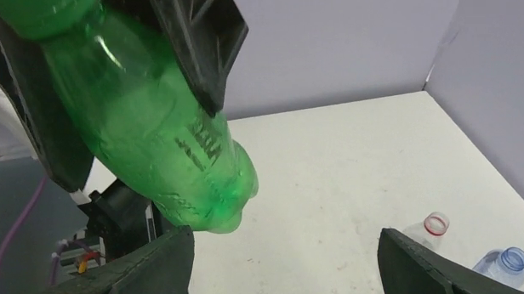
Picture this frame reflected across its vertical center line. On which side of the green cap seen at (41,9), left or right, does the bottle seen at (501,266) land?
left
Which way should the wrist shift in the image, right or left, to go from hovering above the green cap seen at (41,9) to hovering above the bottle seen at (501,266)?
right
